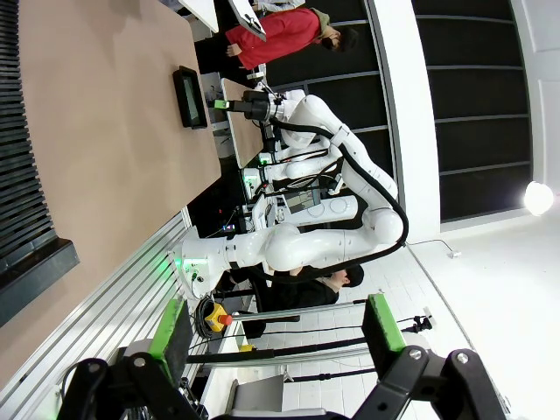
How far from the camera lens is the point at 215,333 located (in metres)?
1.097

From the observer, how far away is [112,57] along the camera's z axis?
0.501 m

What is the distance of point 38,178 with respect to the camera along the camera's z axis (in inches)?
11.63

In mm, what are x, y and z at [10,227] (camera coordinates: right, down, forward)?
(-277, 14, 242)

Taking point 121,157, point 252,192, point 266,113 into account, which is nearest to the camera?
point 121,157

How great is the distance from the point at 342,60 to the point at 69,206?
15.464 ft

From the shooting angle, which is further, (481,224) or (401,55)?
(481,224)

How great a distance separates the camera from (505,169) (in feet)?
15.088

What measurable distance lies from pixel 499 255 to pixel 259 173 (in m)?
3.866

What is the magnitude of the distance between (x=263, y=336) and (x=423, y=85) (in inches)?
161.62

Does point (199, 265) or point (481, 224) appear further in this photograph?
point (481, 224)

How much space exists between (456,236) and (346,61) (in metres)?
3.310

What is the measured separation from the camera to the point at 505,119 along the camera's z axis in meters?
4.302

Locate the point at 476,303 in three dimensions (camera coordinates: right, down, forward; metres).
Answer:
(2.317, 1.040, 3.133)

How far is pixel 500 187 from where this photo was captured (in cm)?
471.9

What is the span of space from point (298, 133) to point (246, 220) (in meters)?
1.212

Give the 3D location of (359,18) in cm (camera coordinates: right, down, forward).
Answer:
(120.6, -296.7, 406.4)

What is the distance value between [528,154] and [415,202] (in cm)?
259.6

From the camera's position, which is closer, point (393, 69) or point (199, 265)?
point (199, 265)

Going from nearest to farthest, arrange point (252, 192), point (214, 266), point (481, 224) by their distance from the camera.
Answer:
1. point (214, 266)
2. point (252, 192)
3. point (481, 224)

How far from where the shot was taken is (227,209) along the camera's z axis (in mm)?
2237

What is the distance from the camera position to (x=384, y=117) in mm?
4554

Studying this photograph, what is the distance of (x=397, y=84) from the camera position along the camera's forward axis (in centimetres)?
412.5
